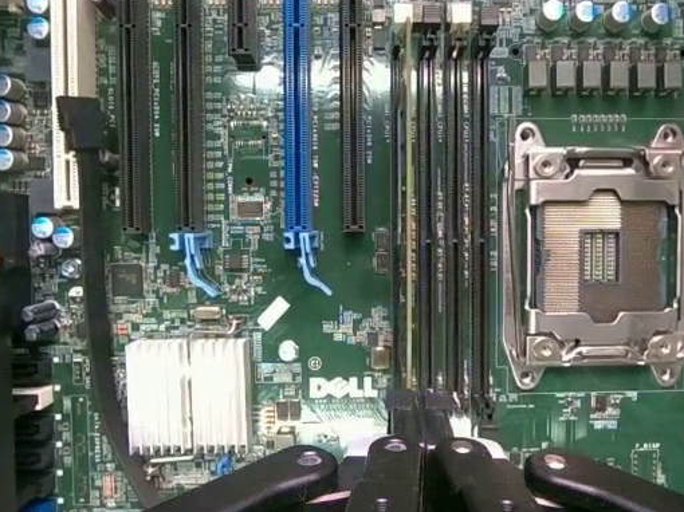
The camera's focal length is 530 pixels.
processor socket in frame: yes
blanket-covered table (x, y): not visible
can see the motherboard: yes
